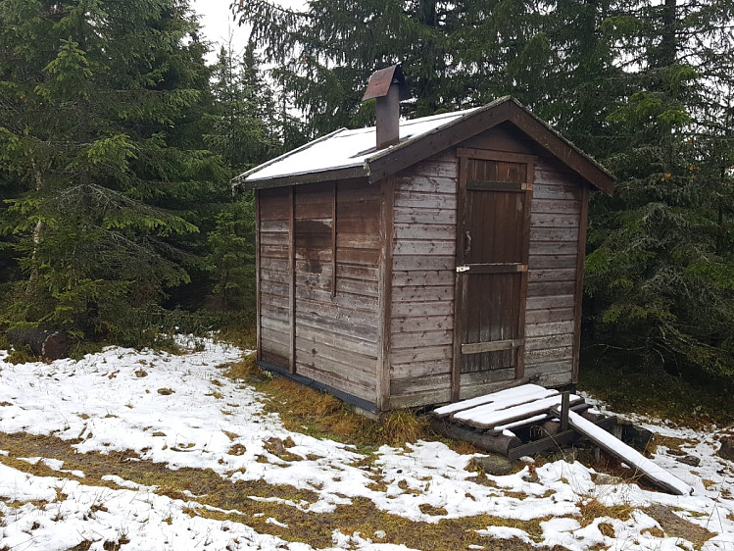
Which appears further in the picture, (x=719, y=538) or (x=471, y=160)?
(x=471, y=160)

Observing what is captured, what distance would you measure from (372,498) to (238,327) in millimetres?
9354

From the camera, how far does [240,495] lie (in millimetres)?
5068

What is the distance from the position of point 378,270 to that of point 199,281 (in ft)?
31.4

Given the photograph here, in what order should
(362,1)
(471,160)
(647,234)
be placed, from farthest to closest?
(362,1), (647,234), (471,160)

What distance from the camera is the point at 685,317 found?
402 inches

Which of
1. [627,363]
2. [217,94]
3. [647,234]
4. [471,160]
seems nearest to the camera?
[471,160]

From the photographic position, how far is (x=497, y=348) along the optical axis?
779 centimetres

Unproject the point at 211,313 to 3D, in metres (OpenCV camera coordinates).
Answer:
(-3.83, 0.93, 14.07)

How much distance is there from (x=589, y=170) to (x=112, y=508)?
7270 millimetres

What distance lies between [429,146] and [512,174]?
60.9 inches

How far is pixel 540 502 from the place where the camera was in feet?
16.9

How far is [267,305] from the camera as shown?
1012 cm

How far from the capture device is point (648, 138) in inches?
393

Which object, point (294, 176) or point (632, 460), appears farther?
point (294, 176)

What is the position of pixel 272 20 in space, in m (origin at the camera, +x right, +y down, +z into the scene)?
(-2.41, -6.58, 14.58)

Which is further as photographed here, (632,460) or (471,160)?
(471,160)

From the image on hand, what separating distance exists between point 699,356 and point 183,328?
1088 cm

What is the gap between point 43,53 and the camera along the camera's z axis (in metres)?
11.1

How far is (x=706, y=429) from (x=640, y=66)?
6.91 m

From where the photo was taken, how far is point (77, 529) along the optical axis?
3900mm

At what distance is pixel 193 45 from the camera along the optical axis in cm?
1400

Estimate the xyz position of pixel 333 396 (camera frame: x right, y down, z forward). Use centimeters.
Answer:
(-47, 175, 811)
